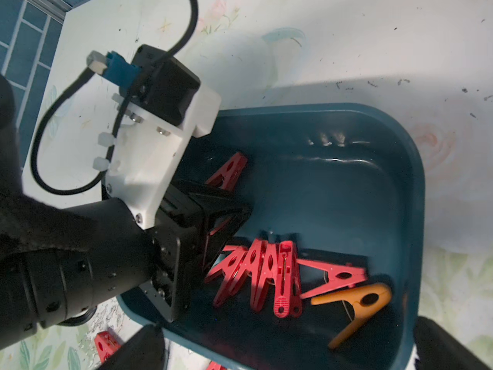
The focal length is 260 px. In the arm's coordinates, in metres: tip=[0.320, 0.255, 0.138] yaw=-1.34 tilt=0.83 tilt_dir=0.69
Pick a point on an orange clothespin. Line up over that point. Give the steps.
Orange clothespin: pixel (368, 298)
Spot straight below the gripper: (347, 297)
Offset right in the image: about 0.014 m
Offset up in the image: about 0.000 m
Image right, in the arm's axes = (cos(yaw), sin(yaw)) = (cos(-1.34), sin(-1.34)) = (0.229, -0.973)
Image up, in the arm's axes = (-sin(yaw), cos(yaw)) = (0.973, 0.229)
Move = offset right * image right + offset up * image up = 0.014 * (0.229, -0.973) + 0.000 * (0.973, 0.229) = (0.003, -0.014) m
Target = tip + move = (0.320, 0.255) + (0.003, -0.014) = (0.323, 0.241) m
Length of the move = sqrt(0.003^2 + (-0.014)^2) = 0.014 m
Lined up to begin with (within 0.02 m)? 0.014 < 0.02, so yes
